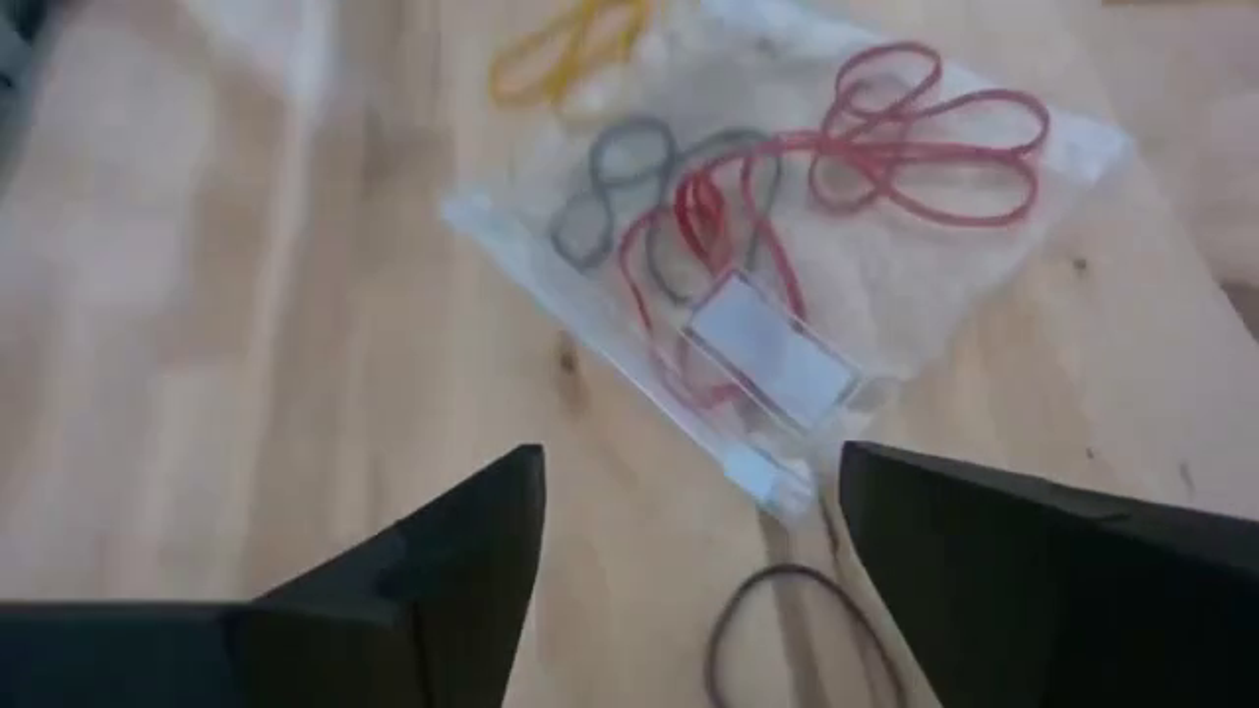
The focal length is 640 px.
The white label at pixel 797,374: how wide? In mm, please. 22 mm
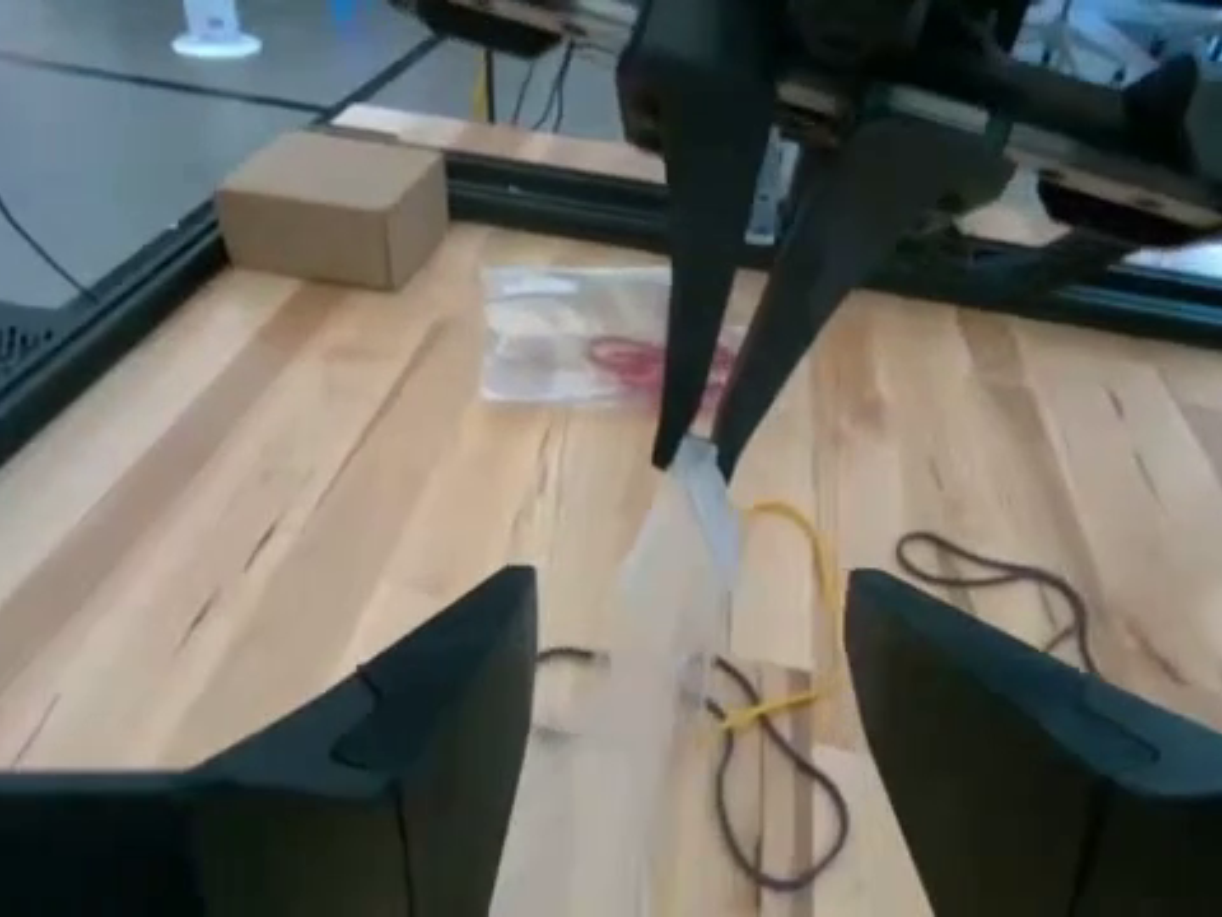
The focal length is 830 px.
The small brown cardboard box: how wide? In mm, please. 137 mm
